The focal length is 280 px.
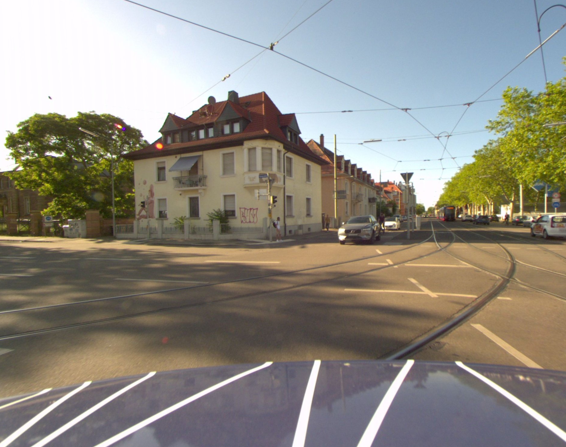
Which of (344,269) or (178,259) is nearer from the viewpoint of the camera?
(344,269)

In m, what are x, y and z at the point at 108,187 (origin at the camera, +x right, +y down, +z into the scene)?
(-17.50, -3.67, 30.75)

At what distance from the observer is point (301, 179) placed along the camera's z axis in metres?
25.5

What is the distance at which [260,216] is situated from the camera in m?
21.1

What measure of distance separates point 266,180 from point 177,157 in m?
9.26

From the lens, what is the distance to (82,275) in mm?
9448

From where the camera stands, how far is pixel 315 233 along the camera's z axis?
87.2 ft

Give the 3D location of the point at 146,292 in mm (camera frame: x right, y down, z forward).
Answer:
(-3050, 1573, 6781)

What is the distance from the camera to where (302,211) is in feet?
84.5

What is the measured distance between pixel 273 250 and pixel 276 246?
2.25 meters

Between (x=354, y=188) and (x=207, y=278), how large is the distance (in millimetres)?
36964

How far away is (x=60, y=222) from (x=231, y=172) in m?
20.2

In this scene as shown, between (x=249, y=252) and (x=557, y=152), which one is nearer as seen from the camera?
(x=249, y=252)

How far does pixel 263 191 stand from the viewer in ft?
62.5

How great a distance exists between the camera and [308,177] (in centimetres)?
2748

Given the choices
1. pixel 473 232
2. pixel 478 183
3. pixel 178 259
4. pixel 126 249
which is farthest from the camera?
pixel 478 183

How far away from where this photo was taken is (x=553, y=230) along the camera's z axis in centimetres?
1301

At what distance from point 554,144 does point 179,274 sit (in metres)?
40.9

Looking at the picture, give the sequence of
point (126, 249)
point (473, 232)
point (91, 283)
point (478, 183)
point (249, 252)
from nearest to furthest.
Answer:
point (91, 283) → point (249, 252) → point (126, 249) → point (473, 232) → point (478, 183)

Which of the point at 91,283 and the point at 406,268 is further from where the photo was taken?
the point at 91,283

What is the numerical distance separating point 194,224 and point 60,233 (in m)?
15.3

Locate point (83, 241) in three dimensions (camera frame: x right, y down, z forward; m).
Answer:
(-16.66, 1.48, 25.83)

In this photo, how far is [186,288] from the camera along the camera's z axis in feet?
22.9
